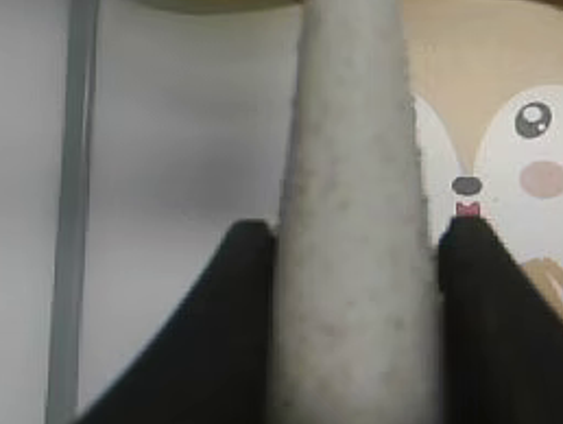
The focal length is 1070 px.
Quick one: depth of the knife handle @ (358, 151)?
I'd estimate 4.2 in.
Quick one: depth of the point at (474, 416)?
I'd estimate 3.7 in.
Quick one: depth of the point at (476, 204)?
I'd estimate 11.5 in.
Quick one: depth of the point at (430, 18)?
I'd estimate 11.7 in.
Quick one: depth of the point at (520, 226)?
I'd estimate 11.5 in.
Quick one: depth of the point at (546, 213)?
I'd estimate 11.4 in.
